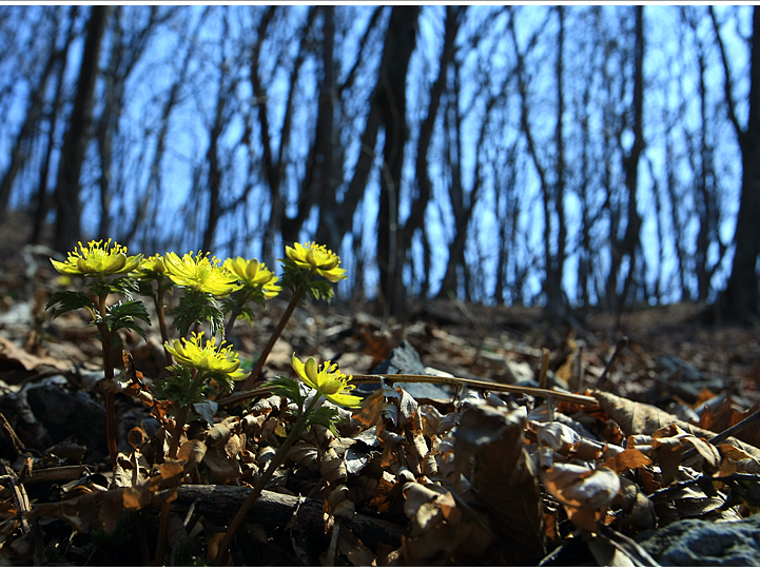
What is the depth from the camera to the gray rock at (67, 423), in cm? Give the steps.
Edges: (26, 395), (106, 436)
Real size parallel to the image plane ≈ 5.4 cm
Size in pixels = sqrt((106 - 26)^2 + (436 - 395)^2) = 90 px
Focal length ≈ 640 px
Distance = focal length * real size / size in pixels = 640 * 5.4 / 90 = 38.4 cm
